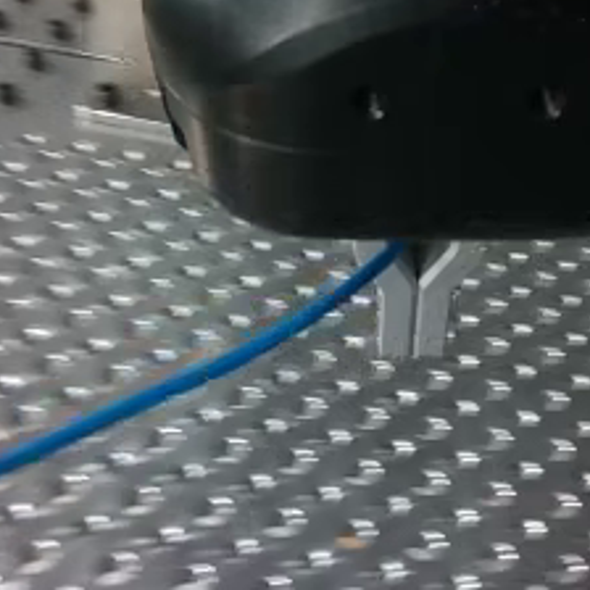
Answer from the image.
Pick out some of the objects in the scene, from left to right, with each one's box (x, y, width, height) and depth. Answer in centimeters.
- black bolt: [47, 18, 27, 24], 38.5 cm
- black bolt: [95, 82, 29, 29], 34.9 cm

